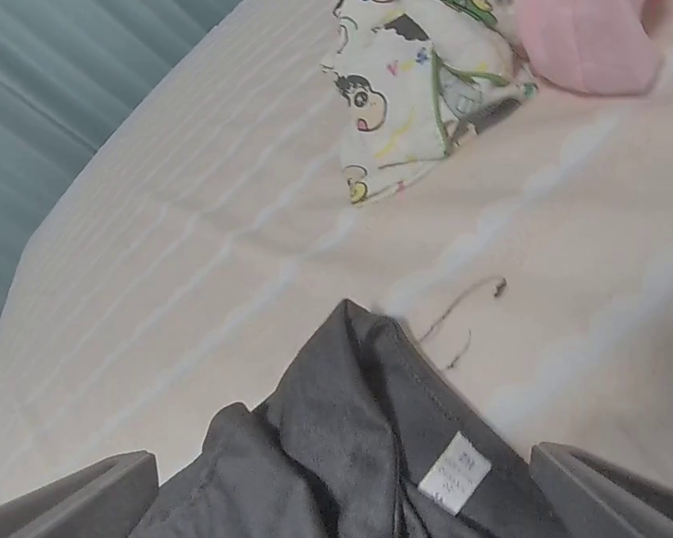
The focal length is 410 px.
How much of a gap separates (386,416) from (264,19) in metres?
0.750

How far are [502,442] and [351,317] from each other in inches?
3.46

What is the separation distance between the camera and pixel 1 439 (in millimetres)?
495

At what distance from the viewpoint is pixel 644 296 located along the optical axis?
0.140 metres

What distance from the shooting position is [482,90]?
0.691 feet

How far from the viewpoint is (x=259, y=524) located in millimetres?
168

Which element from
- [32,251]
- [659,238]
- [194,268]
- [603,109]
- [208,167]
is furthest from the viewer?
[32,251]

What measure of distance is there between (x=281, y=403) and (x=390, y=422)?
0.193 feet

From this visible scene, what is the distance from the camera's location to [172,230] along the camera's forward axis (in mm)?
423

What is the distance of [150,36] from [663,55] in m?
1.472

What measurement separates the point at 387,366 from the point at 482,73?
16.4cm

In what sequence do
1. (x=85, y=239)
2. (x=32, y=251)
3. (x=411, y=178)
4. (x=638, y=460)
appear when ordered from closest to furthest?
(x=638, y=460)
(x=411, y=178)
(x=85, y=239)
(x=32, y=251)

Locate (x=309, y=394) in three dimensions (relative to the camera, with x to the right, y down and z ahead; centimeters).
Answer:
(-1.2, 5.9, 18.9)

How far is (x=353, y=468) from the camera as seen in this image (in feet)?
0.548

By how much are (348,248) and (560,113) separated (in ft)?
0.479

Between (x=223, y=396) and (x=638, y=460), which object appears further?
(x=223, y=396)

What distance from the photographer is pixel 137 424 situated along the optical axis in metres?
0.296

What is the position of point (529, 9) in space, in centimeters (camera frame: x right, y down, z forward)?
(10.4, -13.7, 18.3)

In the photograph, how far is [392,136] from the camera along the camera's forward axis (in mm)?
243

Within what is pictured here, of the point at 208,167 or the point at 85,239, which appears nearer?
the point at 208,167

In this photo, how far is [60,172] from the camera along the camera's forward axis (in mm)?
1366

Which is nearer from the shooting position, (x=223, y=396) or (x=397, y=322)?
(x=397, y=322)

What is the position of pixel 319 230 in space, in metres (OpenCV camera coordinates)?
(-0.011, -0.026, 0.276)
